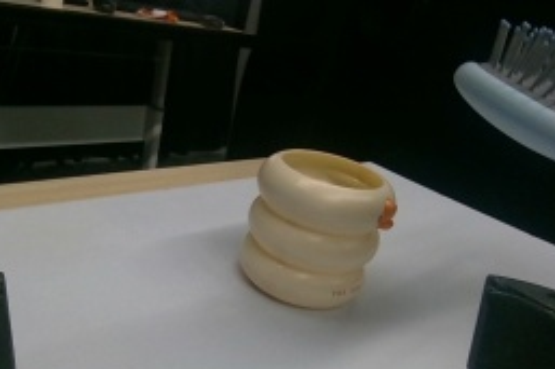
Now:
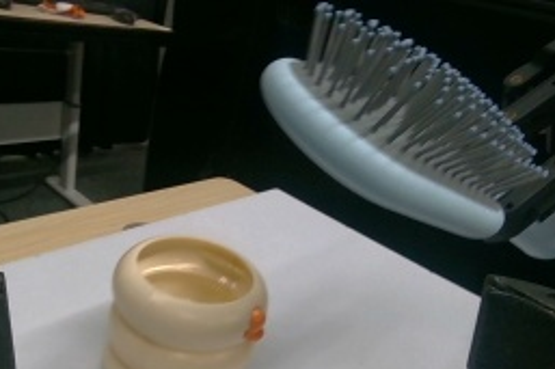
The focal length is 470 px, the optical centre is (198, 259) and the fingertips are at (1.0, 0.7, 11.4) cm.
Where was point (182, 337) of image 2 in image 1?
[322, 219]
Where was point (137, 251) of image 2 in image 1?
[279, 155]
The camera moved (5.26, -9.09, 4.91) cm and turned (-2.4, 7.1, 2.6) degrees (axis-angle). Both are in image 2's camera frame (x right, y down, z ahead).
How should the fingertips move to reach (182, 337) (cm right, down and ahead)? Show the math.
In image 1: (322, 219)
Lens distortion: small
With the camera's turn undone = (322, 219) rotated by (2.4, -7.1, -2.6) degrees = (259, 196)
Shift in y = 196 − 337 = -141 px
Pixels from centre = 196 − 259 = -63 px
Depth = (focal length × move down − pixels from centre × move ahead) ÷ shift = (470 × (-9.09) − (-63) × 4.91) ÷ (-141) = (-4272.3 − (-309.33)) ÷ (-141) = -3962.97 ÷ (-141) = 28.1 cm
Right of the camera = (x − centre x) × depth ÷ focal length = (182 − 198) × 28.1 ÷ 470 = -1.0 cm
Down from the camera = (y − centre y) × depth ÷ focal length = (337 − 259) × 28.1 ÷ 470 = 4.7 cm
From the fingertips = (right, down, depth) − fingertips = (-1.0, 4.7, 28.1) − (1.0, 0.7, 11.4) = (-2.0, 4.0, 16.7) cm
Between the fingers? no
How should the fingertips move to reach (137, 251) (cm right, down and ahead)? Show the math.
In image 1: (279, 155)
Lens distortion: small
With the camera's turn undone = (279, 155) rotated by (2.4, -7.1, -2.6) degrees = (215, 133)
Shift in y = 133 − 251 = -118 px
Pixels from centre = 133 − 259 = -126 px
Depth = (focal length × move down − pixels from centre × move ahead) ÷ shift = (470 × (-9.09) − (-126) × 4.91) ÷ (-118) = (-4272.3 − (-618.66)) ÷ (-118) = -3653.64 ÷ (-118) = 31.0 cm
Right of the camera = (x − centre x) × depth ÷ focal length = (137 − 198) × 31.0 ÷ 470 = -4.0 cm
Down from the camera = (y − centre y) × depth ÷ focal length = (251 − 259) × 31.0 ÷ 470 = -0.5 cm
From the fingertips = (right, down, depth) − fingertips = (-4.0, -0.5, 31.0) − (1.0, 0.7, 11.4) = (-5.0, -1.2, 19.6) cm
Between the fingers? no
